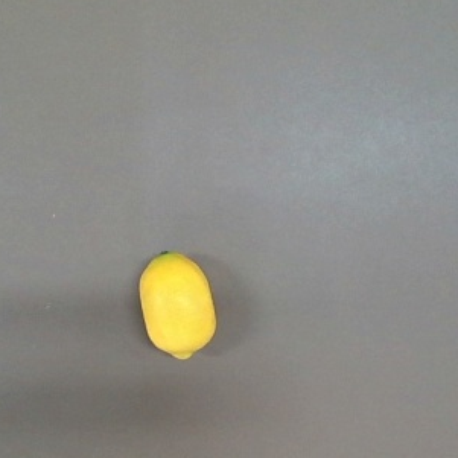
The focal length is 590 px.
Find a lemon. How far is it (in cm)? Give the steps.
Pixel: (175, 292)
Opposite edges: (167, 253), (188, 358)
Apparent span = sqrt((188 - 167)^2 + (358 - 253)^2) = 107 px
True span ≈ 8.9 cm
Distance from the camera = focal length * true span / apparent span = 590 * 8.9 / 107 = 49.1 cm
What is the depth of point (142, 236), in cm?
52.5
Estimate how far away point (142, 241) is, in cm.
52.6
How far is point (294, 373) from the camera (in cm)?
54.5
